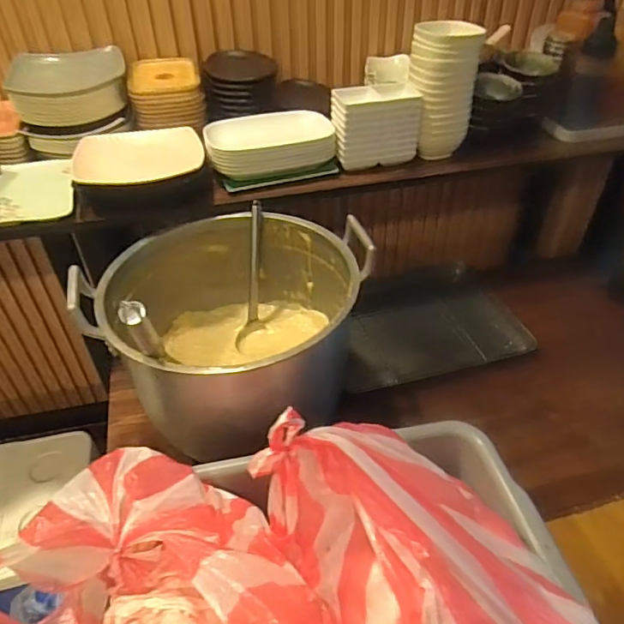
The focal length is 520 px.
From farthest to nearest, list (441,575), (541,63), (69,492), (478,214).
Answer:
(478,214), (541,63), (69,492), (441,575)

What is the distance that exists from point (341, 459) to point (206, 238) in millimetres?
556

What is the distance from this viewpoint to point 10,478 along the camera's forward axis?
3.991ft

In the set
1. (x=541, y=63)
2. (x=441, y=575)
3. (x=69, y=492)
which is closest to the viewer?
(x=441, y=575)

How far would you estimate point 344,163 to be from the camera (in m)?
0.94

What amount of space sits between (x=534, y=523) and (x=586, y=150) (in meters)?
0.78

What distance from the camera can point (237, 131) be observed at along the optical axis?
0.92m

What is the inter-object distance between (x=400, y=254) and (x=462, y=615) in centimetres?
123.4

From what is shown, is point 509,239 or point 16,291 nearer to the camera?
point 16,291

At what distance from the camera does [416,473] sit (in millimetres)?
485

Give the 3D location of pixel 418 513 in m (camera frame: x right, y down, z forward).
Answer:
(0.086, 0.162, 0.418)

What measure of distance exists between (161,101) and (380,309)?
0.57m

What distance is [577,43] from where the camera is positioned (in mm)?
981

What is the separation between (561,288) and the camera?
1178 millimetres

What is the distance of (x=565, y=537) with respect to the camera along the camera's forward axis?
2.379ft

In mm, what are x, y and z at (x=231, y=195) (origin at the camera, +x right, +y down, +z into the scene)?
(-139, -199, 890)

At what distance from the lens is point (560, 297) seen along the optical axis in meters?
1.16

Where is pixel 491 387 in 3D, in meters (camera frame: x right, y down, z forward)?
(0.324, 0.135, 0.938)

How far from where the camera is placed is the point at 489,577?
0.41 metres

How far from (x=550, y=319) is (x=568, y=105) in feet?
1.41

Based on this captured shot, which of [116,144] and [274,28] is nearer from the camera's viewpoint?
[116,144]

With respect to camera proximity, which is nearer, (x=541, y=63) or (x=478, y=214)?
(x=541, y=63)

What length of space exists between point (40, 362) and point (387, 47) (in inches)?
37.84
